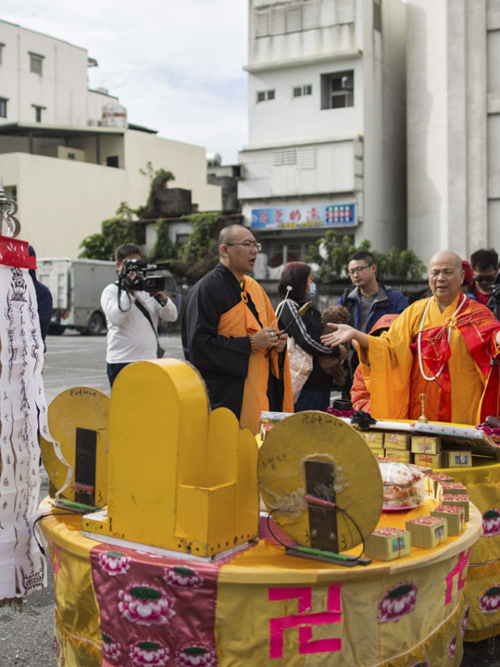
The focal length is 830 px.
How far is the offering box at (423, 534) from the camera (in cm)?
260.0
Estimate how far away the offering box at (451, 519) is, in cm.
272.9
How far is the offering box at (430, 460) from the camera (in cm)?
345.3
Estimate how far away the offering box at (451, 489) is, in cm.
314.6
